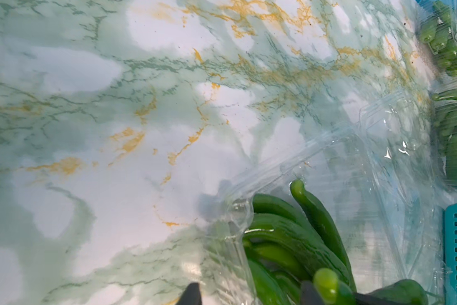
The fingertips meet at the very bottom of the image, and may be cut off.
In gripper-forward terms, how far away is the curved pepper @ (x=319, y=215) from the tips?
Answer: About 10.2 cm
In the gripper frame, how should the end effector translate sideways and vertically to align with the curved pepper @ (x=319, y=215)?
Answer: 5.6 cm right, then 5.5 cm down
